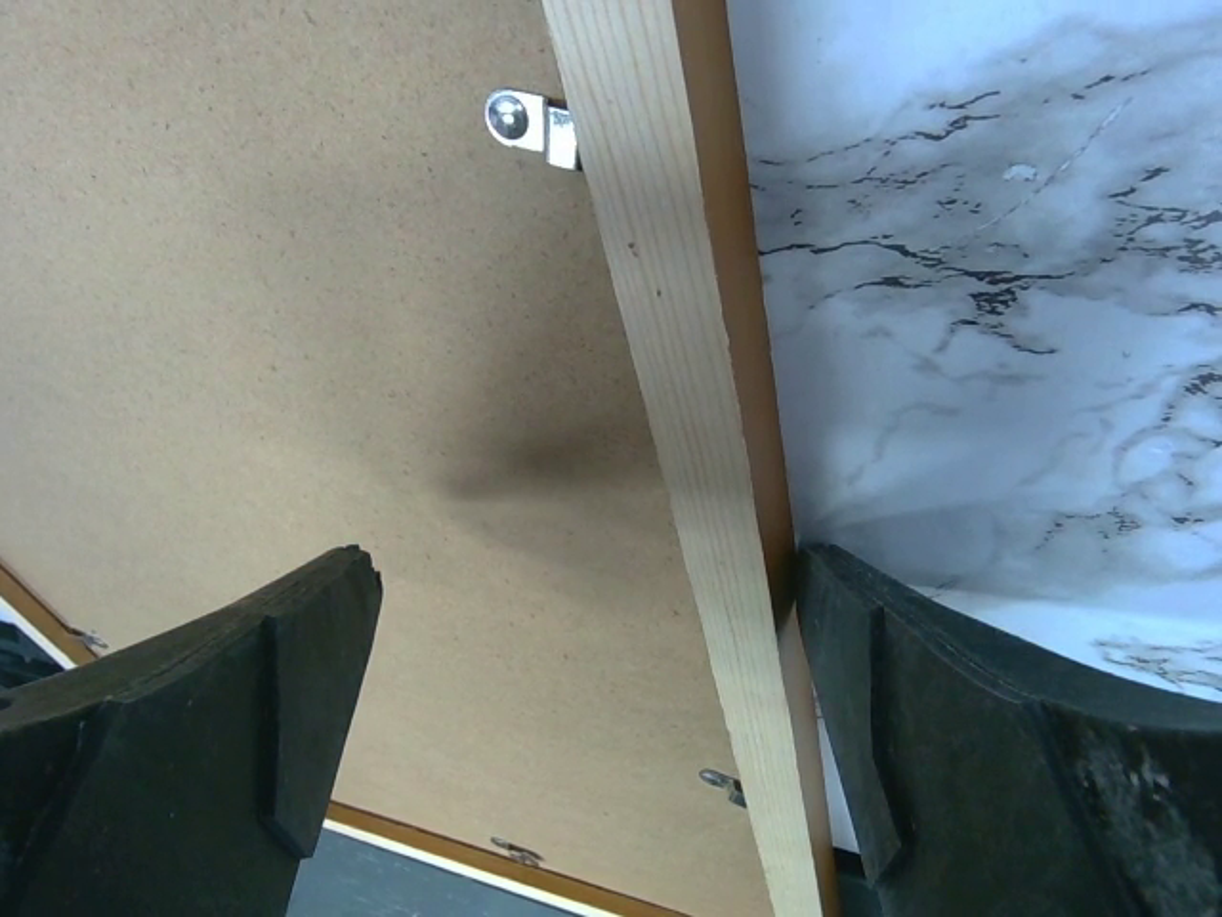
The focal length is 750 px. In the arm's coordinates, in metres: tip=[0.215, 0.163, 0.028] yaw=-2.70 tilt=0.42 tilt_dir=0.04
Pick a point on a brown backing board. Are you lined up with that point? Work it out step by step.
Brown backing board: pixel (312, 319)
Spot straight below the gripper: (612, 514)
Error right in the picture: about -0.066 m
Error up in the picture: about 0.034 m
Picture right, in the arm's axes = (cos(yaw), sin(yaw)) = (cos(-2.70), sin(-2.70)) = (-0.904, -0.427)
Picture up, in the arm's axes = (-sin(yaw), cos(yaw)) = (0.427, -0.904)
Move = error right * picture right + error up * picture up = -0.066 * (-0.904, -0.427) + 0.034 * (0.427, -0.904) = (0.074, -0.003) m
Target = tip + move = (0.215, 0.163) + (0.074, -0.003) = (0.289, 0.160) m
Distance to move = sqrt(0.074^2 + (-0.003)^2) = 0.074 m
Lined up (within 0.02 m)? 0.074 >= 0.02, so no
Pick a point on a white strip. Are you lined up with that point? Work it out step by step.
White strip: pixel (455, 868)
Spot straight below the gripper: (612, 514)
Error right in the picture: about -0.076 m
Error up in the picture: about -0.242 m
Picture right, in the arm's axes = (cos(yaw), sin(yaw)) = (cos(-2.70), sin(-2.70)) = (-0.904, -0.427)
Picture up, in the arm's axes = (-sin(yaw), cos(yaw)) = (0.427, -0.904)
Move = error right * picture right + error up * picture up = -0.076 * (-0.904, -0.427) + (-0.242) * (0.427, -0.904) = (-0.035, 0.251) m
Target = tip + move = (0.215, 0.163) + (-0.035, 0.251) = (0.180, 0.414) m
Distance to move = sqrt((-0.035)^2 + 0.251^2) = 0.253 m
Lined up (within 0.02 m)? 0.253 >= 0.02, so no
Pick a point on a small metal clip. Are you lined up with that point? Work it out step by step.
Small metal clip: pixel (524, 123)
Spot straight below the gripper: (612, 514)
Error right in the picture: about -0.013 m
Error up in the picture: about 0.078 m
Picture right, in the arm's axes = (cos(yaw), sin(yaw)) = (cos(-2.70), sin(-2.70)) = (-0.904, -0.427)
Picture up, in the arm's axes = (-sin(yaw), cos(yaw)) = (0.427, -0.904)
Move = error right * picture right + error up * picture up = -0.013 * (-0.904, -0.427) + 0.078 * (0.427, -0.904) = (0.045, -0.065) m
Target = tip + move = (0.215, 0.163) + (0.045, -0.065) = (0.260, 0.098) m
Distance to move = sqrt(0.045^2 + (-0.065)^2) = 0.079 m
Lined up (within 0.02 m)? 0.079 >= 0.02, so no
